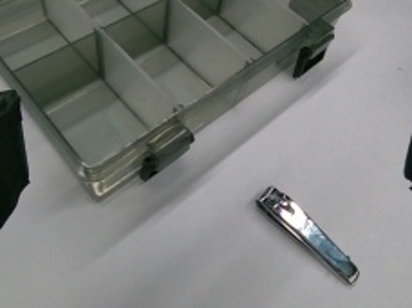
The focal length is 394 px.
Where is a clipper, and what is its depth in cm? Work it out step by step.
Location: (307, 234)
Endpoints: (264, 194), (358, 276)
Apparent span = √((358 − 264)² + (276 − 194)²) = 125 px
Actual span ≈ 5.7 cm
Depth = focal length × actual span / apparent span = 394 × 5.7 / 125 = 18.0 cm
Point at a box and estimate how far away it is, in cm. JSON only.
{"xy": [116, 69], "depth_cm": 20.9}
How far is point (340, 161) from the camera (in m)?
0.22
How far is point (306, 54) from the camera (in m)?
0.23
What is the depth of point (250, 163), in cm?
21.4
